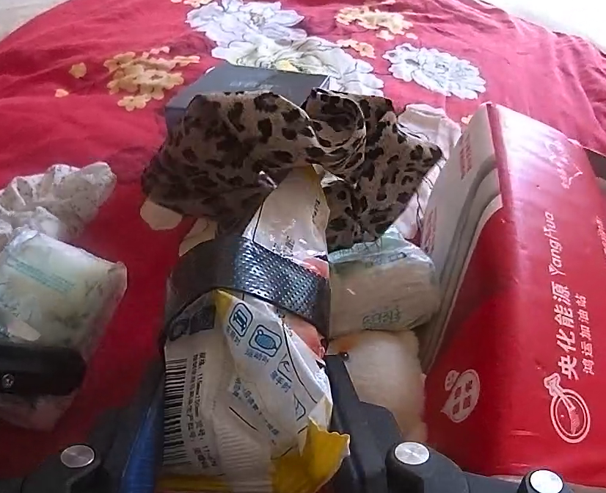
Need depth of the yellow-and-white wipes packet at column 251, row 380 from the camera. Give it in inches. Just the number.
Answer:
3.7
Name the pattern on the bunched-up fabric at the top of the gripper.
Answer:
Leopard print
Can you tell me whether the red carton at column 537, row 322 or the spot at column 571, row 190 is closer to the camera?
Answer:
red carton at column 537, row 322
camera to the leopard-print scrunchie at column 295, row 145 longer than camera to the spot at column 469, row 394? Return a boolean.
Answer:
true
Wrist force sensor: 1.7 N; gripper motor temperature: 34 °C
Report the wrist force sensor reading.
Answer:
1.7 N
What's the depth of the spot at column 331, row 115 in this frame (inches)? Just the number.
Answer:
6.4
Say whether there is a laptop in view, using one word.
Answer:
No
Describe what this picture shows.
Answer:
A gripper holds a white and yellow plastic packet above a red floral cloth, with a leopard-print fabric item, a red and white box and some small plastic-wrapped packs around it.
